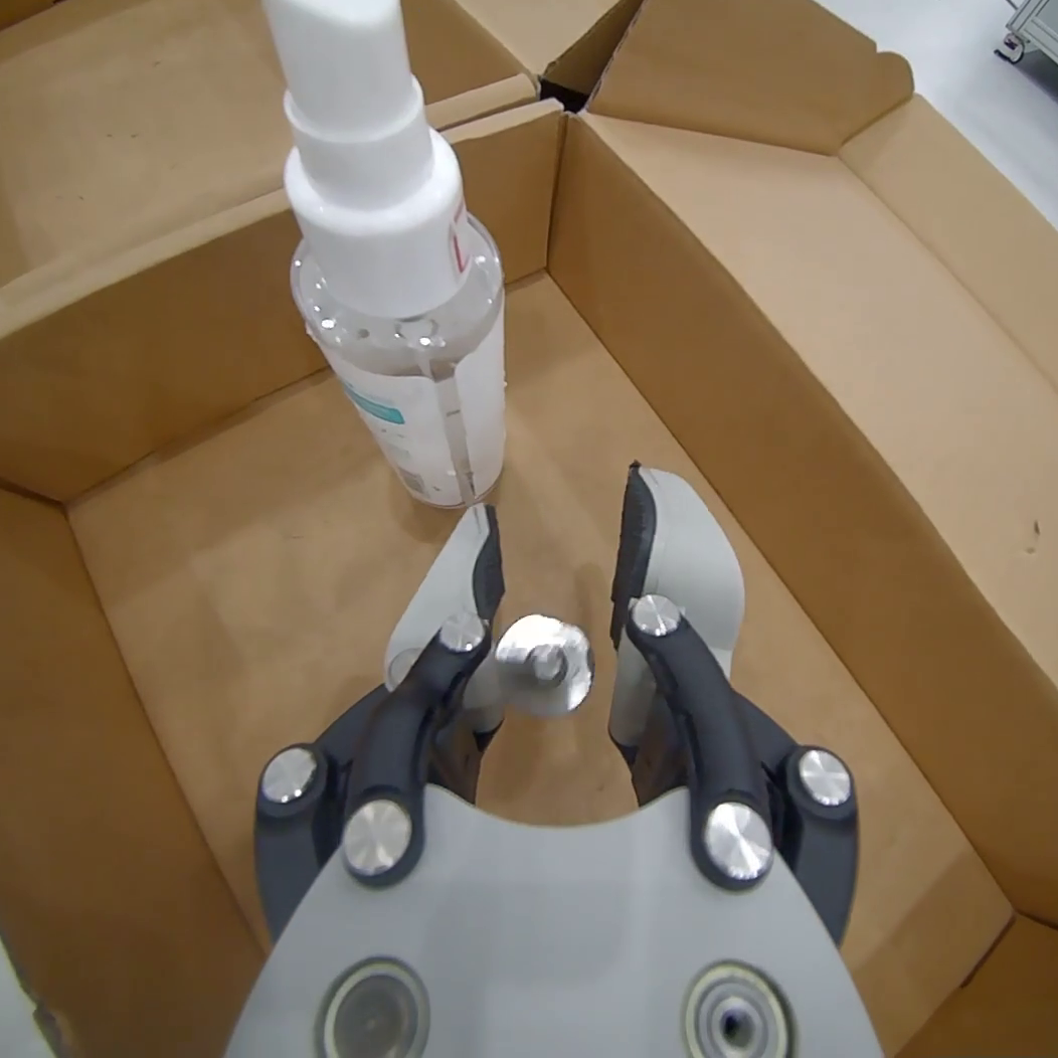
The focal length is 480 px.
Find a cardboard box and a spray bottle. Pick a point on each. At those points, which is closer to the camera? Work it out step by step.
Cardboard box: pixel (753, 255), depth ≈ 14.9 cm
Spray bottle: pixel (396, 278), depth ≈ 7.8 cm
Compare the depths: 7.8 < 14.9
Closer: spray bottle
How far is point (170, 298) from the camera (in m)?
0.130
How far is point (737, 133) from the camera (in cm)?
19.9
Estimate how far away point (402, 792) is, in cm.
6.2
